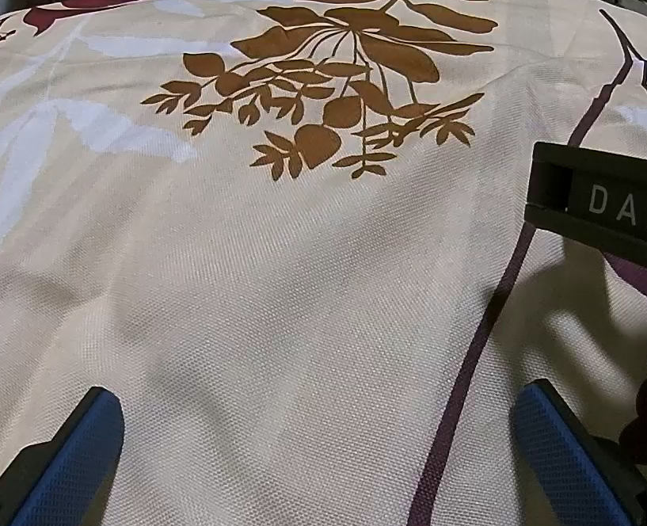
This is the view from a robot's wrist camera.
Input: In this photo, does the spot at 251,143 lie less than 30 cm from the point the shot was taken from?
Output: Yes
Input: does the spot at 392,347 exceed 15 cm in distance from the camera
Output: No
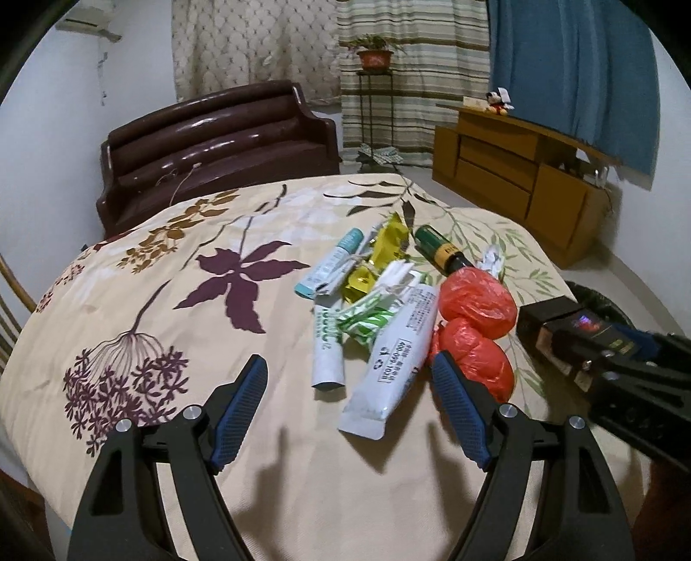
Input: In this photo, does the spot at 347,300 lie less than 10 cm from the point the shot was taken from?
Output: No
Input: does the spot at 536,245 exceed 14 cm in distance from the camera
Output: Yes
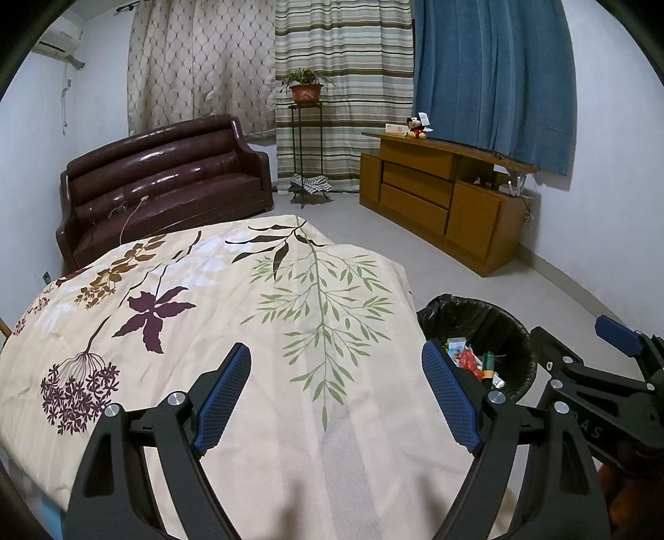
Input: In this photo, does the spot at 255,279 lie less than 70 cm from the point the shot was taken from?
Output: Yes
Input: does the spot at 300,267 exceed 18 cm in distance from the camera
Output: Yes
